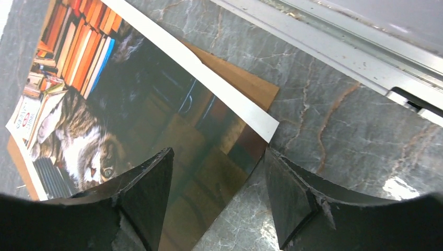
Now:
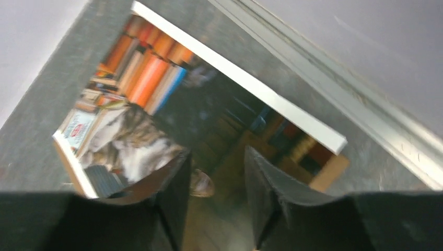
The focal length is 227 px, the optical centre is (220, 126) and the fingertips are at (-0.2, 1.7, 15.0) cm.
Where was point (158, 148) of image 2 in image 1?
[93, 137]
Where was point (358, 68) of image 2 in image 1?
out of view
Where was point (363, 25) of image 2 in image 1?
out of view
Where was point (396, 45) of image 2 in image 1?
out of view
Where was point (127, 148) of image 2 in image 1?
[67, 138]
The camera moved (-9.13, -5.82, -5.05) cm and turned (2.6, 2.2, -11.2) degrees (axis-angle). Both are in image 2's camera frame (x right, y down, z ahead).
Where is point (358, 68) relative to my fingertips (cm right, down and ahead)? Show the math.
Same point in image 1: out of view, so can't triangulate
Depth ≈ 20.7 cm
Right of the camera ≈ 12.7 cm
Down from the camera ≈ -5.4 cm
Offset = (right, down, depth) − fingertips = (12.7, -5.4, 20.7) − (-0.2, 1.7, 15.0) = (12.9, -7.1, 5.7) cm
Between the fingers? no
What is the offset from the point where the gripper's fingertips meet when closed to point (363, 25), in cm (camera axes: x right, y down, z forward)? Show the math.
Same point in image 1: out of view, so can't triangulate
Depth ≈ 16.3 cm
Right of the camera ≈ 10.4 cm
Down from the camera ≈ -7.4 cm
Offset = (right, down, depth) − fingertips = (10.4, -7.4, 16.3) − (-0.2, 1.7, 15.0) = (10.6, -9.1, 1.3) cm
Between the fingers? no
